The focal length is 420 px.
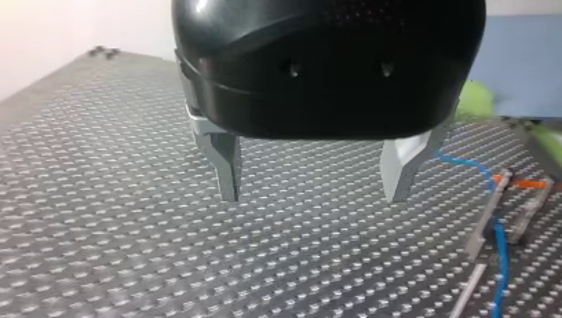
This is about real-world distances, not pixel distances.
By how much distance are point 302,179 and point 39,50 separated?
1228 millimetres

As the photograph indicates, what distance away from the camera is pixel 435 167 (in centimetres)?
58.3

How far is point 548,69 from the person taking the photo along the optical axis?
0.93 m

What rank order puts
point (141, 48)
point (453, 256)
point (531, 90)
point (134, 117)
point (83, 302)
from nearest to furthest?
point (83, 302)
point (453, 256)
point (134, 117)
point (531, 90)
point (141, 48)

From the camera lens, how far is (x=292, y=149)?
571mm

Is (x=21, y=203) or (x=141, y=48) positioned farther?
(x=141, y=48)

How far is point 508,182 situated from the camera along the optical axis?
0.780 ft

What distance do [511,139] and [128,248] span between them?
2.075 ft

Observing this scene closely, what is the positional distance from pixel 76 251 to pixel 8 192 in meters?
0.12

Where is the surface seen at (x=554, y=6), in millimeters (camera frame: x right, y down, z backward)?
(776, -434, -1193)

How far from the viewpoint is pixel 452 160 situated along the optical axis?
578 mm

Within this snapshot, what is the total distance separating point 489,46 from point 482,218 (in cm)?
91.7

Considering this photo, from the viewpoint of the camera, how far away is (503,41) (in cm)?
104.0

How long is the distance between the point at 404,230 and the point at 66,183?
35.9cm

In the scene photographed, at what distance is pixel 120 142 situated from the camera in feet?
1.71

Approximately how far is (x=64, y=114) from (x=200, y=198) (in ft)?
0.83

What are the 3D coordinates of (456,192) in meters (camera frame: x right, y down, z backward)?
(0.224, 0.042, -0.534)

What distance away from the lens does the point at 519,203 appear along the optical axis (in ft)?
1.74

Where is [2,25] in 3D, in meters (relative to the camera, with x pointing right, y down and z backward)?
(-0.874, -0.419, -1.324)

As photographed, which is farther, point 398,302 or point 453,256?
point 453,256

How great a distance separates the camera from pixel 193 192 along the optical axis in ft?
1.50

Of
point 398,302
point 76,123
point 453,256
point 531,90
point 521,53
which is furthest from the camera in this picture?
point 521,53

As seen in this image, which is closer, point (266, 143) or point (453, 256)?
point (453, 256)
